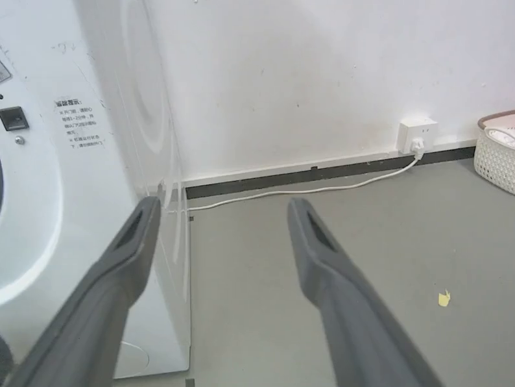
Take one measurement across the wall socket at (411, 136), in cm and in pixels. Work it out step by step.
Real span ≈ 10.8 cm
Edges: (397, 136), (436, 136)
Span in pixels = 436 − 397 = 39 px
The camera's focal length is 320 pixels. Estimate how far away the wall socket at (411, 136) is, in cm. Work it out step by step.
Depth = focal length × real span / span in pixels = 320 × 10.8 / 39 = 88.6 cm
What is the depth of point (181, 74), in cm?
79.9
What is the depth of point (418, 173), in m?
0.935
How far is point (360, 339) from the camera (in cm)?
6.3
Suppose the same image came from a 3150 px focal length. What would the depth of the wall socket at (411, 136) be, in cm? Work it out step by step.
Depth = focal length × real span / span in pixels = 3150 × 10.8 / 39 = 872.3 cm
